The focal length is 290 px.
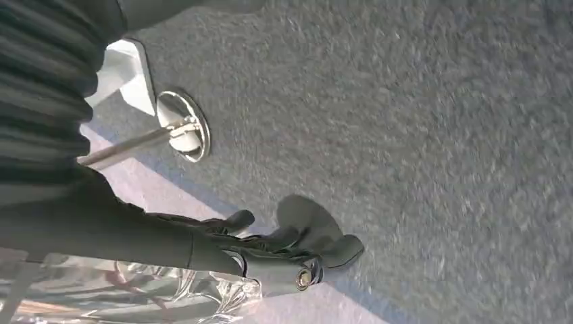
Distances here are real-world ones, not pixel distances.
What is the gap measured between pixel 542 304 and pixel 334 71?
72.4cm

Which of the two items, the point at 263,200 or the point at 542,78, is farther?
the point at 263,200

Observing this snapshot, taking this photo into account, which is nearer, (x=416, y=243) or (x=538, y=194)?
(x=538, y=194)

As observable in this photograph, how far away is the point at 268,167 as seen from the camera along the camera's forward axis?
1.023 meters

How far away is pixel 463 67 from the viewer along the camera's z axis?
1.788 ft

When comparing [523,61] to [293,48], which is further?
[293,48]

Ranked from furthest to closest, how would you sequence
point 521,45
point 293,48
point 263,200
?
point 263,200
point 293,48
point 521,45

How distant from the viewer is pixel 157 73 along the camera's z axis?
1.185 metres

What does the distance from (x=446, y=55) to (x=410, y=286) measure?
0.666 m

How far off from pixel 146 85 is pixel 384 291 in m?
1.240

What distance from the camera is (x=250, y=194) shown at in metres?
1.167

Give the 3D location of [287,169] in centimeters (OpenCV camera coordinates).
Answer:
(0.2, 1.9, 97.3)

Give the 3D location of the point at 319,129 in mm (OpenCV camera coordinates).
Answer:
(90, -98, 817)

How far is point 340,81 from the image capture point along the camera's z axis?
0.709 metres

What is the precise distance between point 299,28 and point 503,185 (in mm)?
575

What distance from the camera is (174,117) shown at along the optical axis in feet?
4.056

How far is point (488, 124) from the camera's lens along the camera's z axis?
0.564 m

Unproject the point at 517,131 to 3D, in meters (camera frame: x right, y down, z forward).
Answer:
(0.432, -0.060, 0.541)

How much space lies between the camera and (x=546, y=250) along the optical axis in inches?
23.85

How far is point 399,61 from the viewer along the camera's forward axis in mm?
609

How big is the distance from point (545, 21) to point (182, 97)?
1.060 m

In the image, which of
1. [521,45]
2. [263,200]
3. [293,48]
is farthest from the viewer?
[263,200]

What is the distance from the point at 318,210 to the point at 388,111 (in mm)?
423
